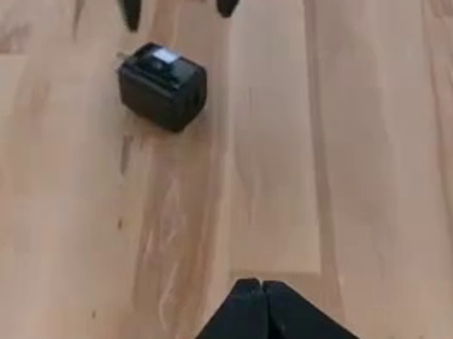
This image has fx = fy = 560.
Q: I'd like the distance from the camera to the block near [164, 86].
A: I'd say 11.8 in.
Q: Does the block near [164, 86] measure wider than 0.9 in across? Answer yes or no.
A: Yes.
